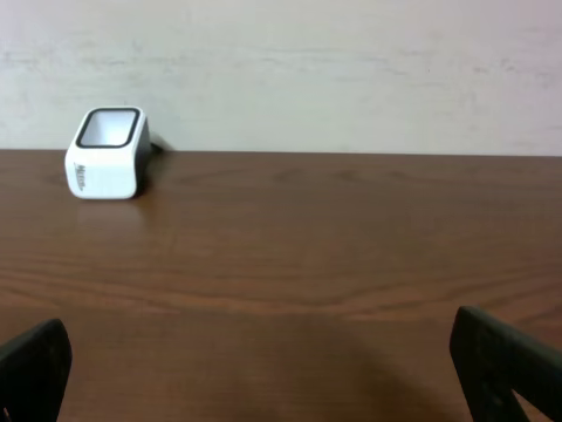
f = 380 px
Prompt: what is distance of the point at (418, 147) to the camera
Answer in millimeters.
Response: The depth is 607 mm.

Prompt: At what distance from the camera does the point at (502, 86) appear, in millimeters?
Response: 557 mm.

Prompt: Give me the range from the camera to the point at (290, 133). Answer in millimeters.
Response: The camera is 592 mm from the point at (290, 133).

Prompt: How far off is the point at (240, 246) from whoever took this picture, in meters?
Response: 0.399 m or so.

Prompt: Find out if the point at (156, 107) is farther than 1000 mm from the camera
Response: nope

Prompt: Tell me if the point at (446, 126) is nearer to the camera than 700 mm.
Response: yep

